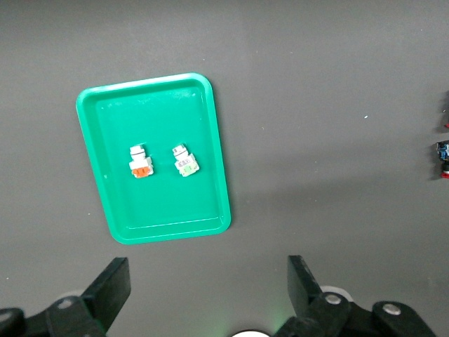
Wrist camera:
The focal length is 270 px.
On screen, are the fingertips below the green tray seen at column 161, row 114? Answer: Yes.
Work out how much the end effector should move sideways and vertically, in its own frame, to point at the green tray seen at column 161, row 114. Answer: Move the gripper 12.1cm to the left and 14.4cm up.
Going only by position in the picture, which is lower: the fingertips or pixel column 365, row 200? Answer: The fingertips are lower in the picture.
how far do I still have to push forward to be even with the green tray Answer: The green tray: 39.6cm.
